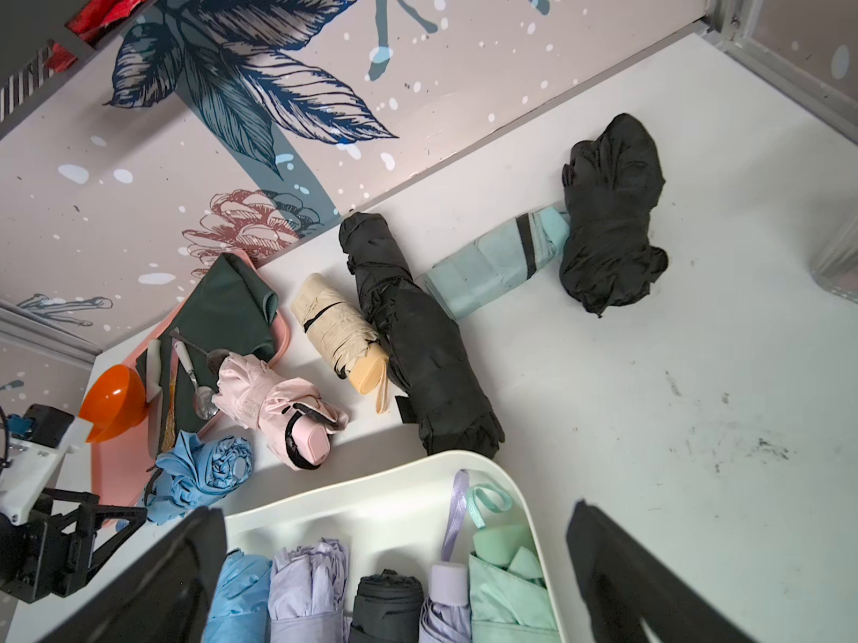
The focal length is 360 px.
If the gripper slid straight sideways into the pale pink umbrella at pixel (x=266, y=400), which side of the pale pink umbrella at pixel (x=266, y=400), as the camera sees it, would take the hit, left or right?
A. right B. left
A

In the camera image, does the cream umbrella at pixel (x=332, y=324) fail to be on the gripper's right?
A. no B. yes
B

